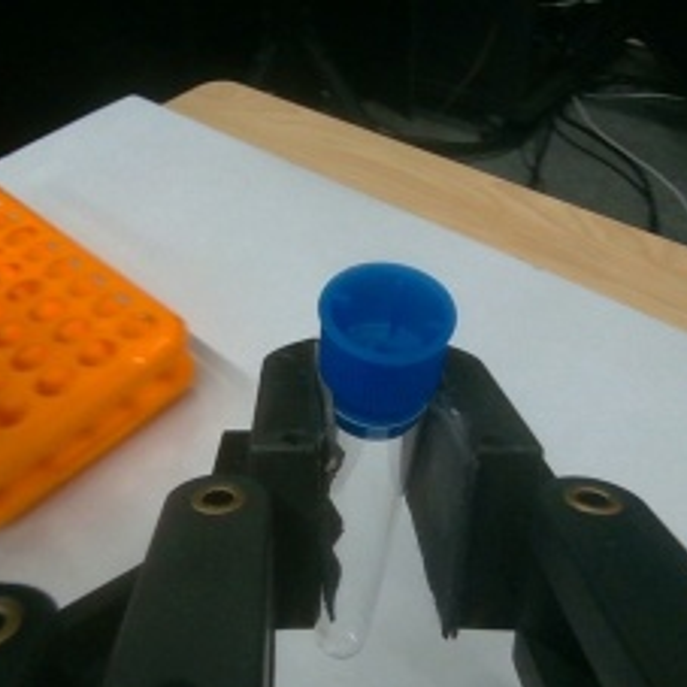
the blue cap at (x=388, y=316) major axis length (centimetres) = 2.2
point-to-point distance the blue cap at (x=388, y=316)–the orange rack at (x=49, y=355) (centimetres) = 24.6
the blue cap at (x=388, y=316) vs the orange rack nearer = blue cap
the blue cap at (x=388, y=316) physical width (centimetres) = 1.5
